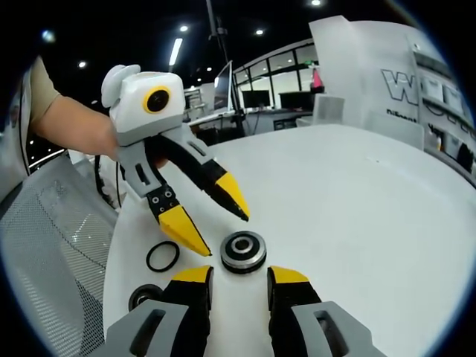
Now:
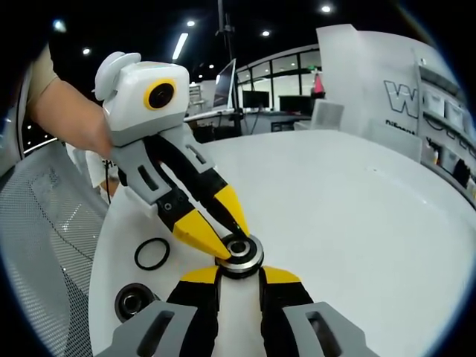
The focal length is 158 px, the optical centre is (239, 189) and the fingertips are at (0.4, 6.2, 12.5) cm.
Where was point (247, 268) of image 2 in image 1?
[251, 263]
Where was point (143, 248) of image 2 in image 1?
[155, 251]
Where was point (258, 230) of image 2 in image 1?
[261, 227]
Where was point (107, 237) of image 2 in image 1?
[119, 242]
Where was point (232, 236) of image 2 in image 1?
[237, 234]
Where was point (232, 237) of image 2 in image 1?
[237, 235]
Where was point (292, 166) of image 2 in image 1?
[294, 164]
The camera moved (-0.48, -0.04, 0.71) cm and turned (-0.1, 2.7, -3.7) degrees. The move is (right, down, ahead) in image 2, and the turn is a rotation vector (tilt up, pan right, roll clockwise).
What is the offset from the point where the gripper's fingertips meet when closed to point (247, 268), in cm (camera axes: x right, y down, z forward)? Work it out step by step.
Match in image 1: (251, 263)
Lens distortion: small
Corrected for the turn = (251, 263) rotated by (0.1, -2.7, 3.7) degrees = (239, 263)
Disparity in x = 239 - 247 = -8 px, too small to triangulate
Depth: about 11.2 cm
Right of the camera: about 0.6 cm
Down from the camera: about 6.1 cm
From the fingertips = (right, down, depth) - fingertips = (0.6, 6.1, 11.2) - (0.4, 6.2, 12.5) = (0.2, -0.1, -1.3) cm
Between the fingers? yes
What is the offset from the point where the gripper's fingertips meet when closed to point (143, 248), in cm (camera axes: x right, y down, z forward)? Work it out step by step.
Match in image 1: (155, 251)
Lens distortion: too large to triangulate
Depth: about 14.6 cm
Right of the camera: about -10.8 cm
Down from the camera: about 6.7 cm
From the fingertips = (right, down, depth) - fingertips = (-10.8, 6.7, 14.6) - (0.4, 6.2, 12.5) = (-11.2, 0.5, 2.1) cm
Between the fingers? no
